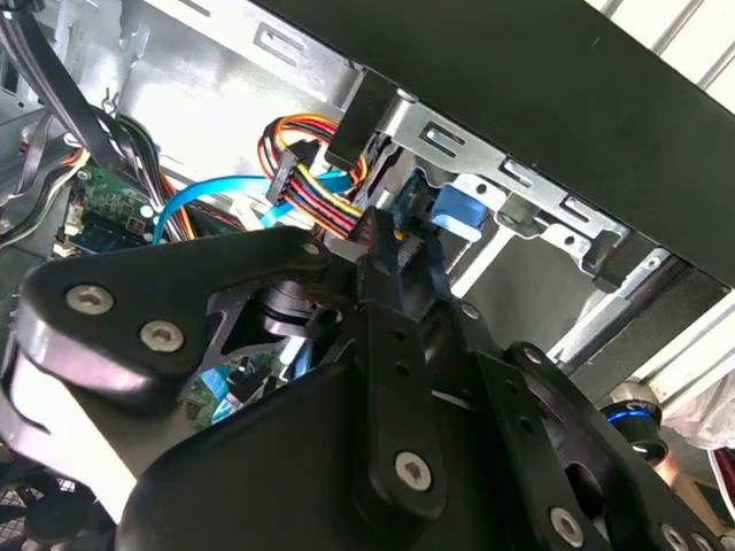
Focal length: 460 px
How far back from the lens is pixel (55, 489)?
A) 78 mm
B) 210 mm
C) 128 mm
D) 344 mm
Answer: D
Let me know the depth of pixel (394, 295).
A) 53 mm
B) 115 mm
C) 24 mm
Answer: B
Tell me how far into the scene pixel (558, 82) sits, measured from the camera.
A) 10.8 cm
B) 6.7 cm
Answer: A
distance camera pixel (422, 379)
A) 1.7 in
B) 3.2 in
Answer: B
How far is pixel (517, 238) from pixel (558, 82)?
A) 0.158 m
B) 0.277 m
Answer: A
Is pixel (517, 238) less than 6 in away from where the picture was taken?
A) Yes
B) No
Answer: B
